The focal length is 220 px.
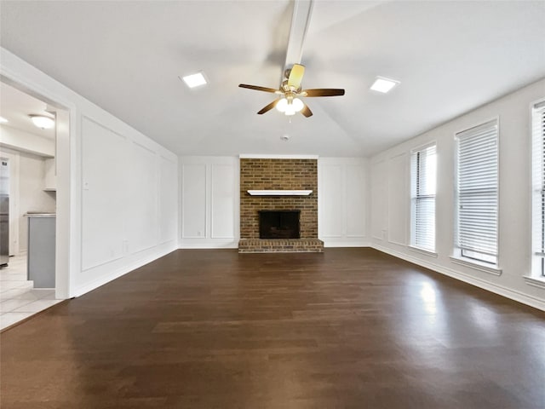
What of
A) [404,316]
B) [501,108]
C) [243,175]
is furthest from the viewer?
[243,175]

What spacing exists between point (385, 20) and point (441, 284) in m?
3.18

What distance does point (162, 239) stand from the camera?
4.73 metres

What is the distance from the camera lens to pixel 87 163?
2.73m

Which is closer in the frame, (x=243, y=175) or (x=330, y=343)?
(x=330, y=343)

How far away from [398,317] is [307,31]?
291 centimetres

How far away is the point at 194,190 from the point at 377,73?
4.52 m

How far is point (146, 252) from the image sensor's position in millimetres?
4074

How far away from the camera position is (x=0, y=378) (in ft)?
4.33

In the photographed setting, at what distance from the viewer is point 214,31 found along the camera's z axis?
7.13 ft

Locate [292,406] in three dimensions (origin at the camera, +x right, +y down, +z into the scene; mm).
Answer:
(104, 1050, 1145)

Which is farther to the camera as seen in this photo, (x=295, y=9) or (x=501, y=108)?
(x=501, y=108)

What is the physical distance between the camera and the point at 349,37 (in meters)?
2.29

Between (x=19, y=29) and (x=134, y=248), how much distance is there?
289cm

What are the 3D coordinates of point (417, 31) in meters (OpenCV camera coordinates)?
(1.38, -1.64, 2.10)

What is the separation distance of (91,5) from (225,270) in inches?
131

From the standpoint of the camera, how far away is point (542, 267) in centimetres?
233

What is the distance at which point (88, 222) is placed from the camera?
108 inches

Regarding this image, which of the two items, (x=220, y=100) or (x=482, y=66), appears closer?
(x=482, y=66)

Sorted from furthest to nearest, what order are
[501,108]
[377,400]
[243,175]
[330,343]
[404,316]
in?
[243,175], [501,108], [404,316], [330,343], [377,400]

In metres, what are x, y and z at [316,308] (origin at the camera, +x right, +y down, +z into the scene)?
(0.45, 1.05, 2.24)

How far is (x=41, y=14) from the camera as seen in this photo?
1.74m

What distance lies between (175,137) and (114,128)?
131 cm
